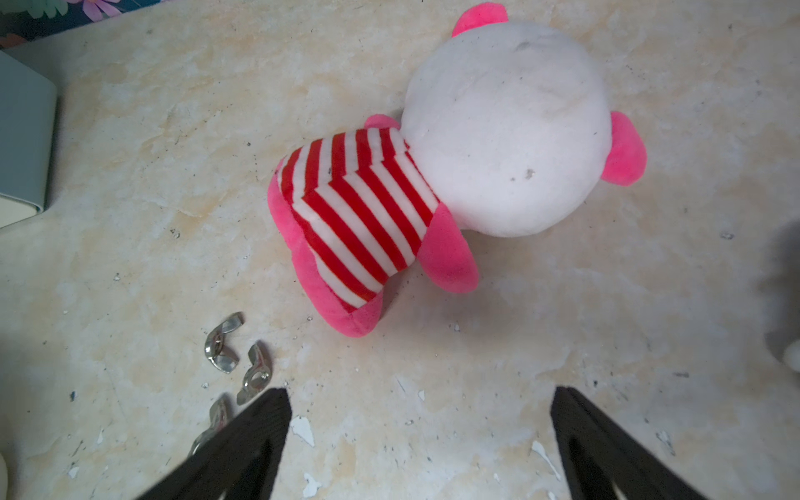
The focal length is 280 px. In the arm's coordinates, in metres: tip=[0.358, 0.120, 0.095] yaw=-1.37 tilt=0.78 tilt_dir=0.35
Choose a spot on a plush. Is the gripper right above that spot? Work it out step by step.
Plush: at (498, 129)
Where the gripper would land: (431, 375)
Error right in the image ≈ 0.037 m
Error up in the image ≈ 0.102 m
Image right, in the arm's axes = (cos(yaw), sin(yaw)) = (cos(-1.37), sin(-1.37)) = (0.199, -0.980)
Image up, in the arm's axes = (-sin(yaw), cos(yaw)) = (0.980, 0.199)
Move = error right * image right + error up * image up = 0.037 * (0.199, -0.980) + 0.102 * (0.980, 0.199) = (0.107, -0.016) m
New position = tip + move = (0.358, 0.120) + (0.107, -0.016) = (0.465, 0.104) m
Length of the move = sqrt(0.107^2 + (-0.016)^2) = 0.108 m
Lined up (within 0.02 m)? 0.108 >= 0.02, so no
